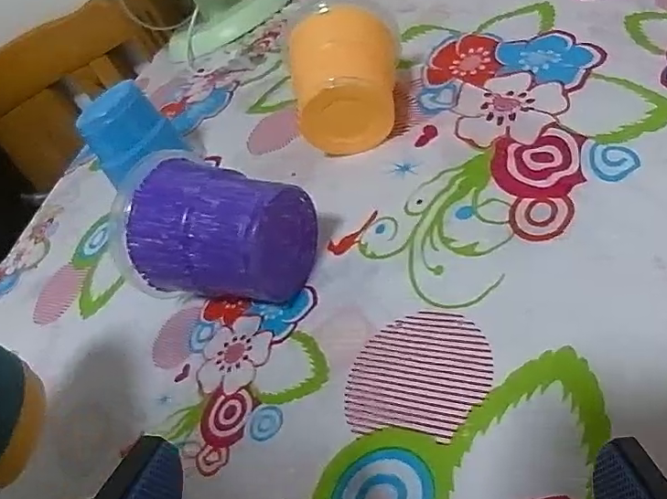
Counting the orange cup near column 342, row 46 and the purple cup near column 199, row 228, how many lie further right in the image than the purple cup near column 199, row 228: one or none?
One
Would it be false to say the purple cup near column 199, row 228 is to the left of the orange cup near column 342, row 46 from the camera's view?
No
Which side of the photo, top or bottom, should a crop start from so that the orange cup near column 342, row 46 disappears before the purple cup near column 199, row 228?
Top
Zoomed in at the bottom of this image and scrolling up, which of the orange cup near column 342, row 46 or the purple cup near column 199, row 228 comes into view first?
The purple cup
